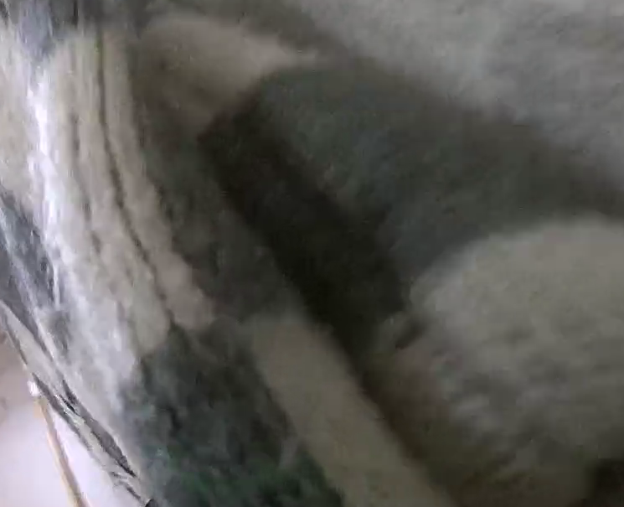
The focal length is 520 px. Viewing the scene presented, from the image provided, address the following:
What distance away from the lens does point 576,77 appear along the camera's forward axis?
0.263 ft

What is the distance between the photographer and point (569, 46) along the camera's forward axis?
7.9 cm

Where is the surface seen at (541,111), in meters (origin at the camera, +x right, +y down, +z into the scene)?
(0.042, -0.028, 0.088)

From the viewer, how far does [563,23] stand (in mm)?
79

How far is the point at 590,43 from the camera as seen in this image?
76mm

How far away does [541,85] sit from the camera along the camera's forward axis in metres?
0.086

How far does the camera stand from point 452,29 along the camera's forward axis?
0.098 metres

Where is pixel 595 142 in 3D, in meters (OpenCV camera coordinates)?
(0.049, -0.021, 0.081)

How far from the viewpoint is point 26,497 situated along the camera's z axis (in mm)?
2270

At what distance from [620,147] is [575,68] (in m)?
0.016

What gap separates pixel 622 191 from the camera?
0.263 ft

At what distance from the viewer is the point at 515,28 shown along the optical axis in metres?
0.087

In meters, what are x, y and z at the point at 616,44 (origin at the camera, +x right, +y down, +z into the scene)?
(0.049, -0.038, 0.072)
